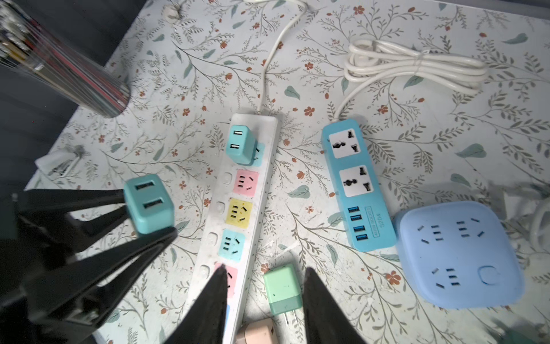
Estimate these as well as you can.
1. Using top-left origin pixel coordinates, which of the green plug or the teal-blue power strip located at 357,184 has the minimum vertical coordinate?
the teal-blue power strip
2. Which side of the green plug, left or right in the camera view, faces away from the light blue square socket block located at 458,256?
left
